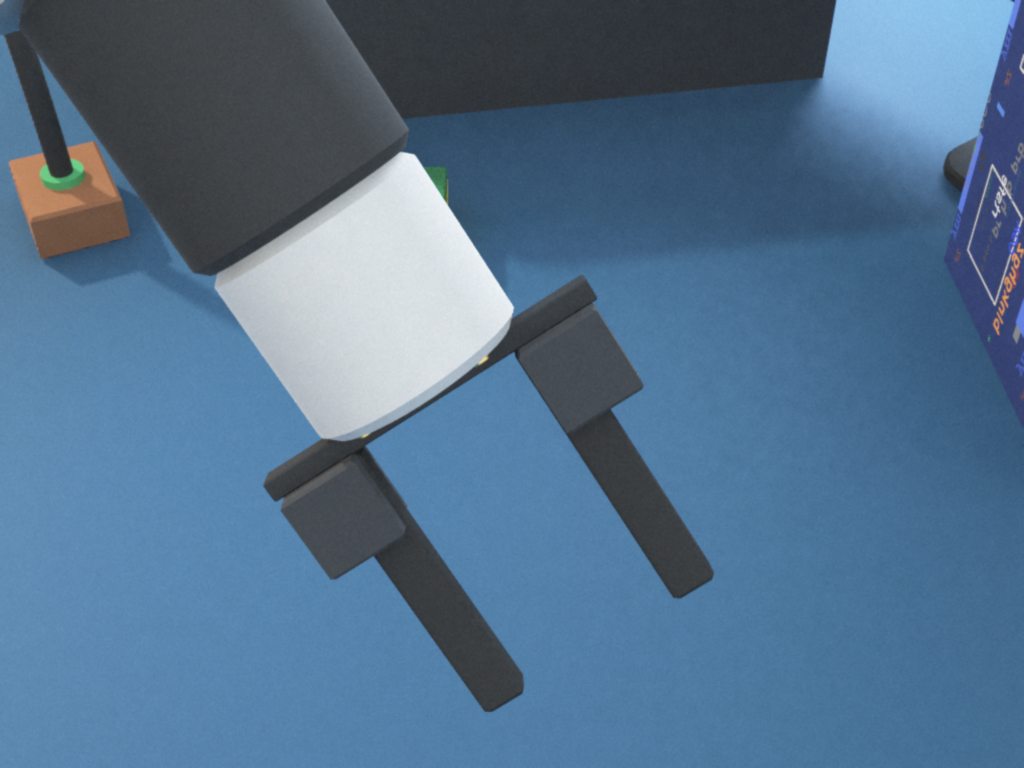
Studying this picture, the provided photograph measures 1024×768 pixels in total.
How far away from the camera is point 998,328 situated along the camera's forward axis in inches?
27.75

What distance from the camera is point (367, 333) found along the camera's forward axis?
0.320 metres

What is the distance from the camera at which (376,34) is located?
2.763ft

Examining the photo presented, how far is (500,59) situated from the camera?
34.25 inches

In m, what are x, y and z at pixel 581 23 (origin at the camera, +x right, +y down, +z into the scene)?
(0.044, -0.227, 0.863)

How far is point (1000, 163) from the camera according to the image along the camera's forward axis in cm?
69.4

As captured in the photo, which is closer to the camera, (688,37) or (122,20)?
(122,20)

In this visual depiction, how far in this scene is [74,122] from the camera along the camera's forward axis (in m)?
0.882

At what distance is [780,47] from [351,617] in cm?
50.9

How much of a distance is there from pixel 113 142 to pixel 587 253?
485mm

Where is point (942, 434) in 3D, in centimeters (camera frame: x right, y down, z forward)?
(21.2, 2.5, 67.8)

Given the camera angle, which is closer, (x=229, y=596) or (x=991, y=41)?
(x=229, y=596)

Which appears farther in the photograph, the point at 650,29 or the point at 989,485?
the point at 650,29

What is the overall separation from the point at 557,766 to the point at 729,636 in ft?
0.322

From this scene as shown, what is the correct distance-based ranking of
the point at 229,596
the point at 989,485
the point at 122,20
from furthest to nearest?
the point at 989,485 → the point at 229,596 → the point at 122,20

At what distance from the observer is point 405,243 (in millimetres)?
322

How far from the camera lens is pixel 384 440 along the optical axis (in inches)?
26.51

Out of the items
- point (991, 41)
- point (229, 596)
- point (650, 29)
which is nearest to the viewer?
point (229, 596)

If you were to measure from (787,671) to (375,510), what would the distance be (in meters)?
0.284

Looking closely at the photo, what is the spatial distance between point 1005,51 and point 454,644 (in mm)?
472

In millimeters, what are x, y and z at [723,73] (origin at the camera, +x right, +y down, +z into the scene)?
(140, -205, 908)

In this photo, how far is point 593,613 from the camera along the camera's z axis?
0.597 m

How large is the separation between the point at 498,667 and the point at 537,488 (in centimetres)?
28.3
